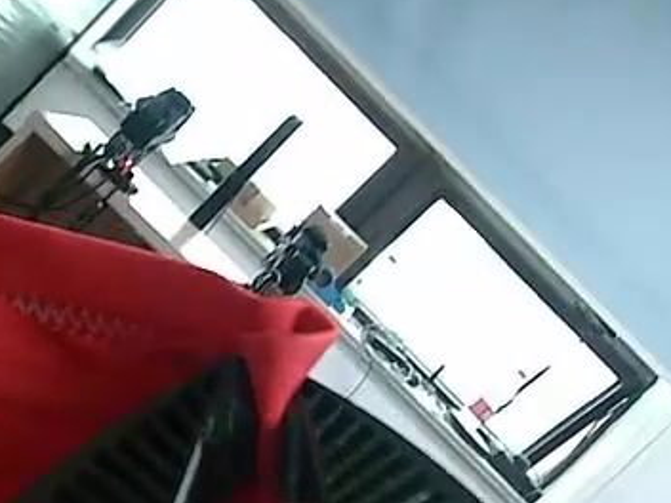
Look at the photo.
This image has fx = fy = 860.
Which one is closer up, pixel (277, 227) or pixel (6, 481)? pixel (6, 481)
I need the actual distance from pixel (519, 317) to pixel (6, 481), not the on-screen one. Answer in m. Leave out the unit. 2.61
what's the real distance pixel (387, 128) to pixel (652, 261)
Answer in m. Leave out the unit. 0.84
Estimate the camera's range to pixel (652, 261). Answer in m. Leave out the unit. 2.39
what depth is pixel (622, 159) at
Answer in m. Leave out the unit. 2.36
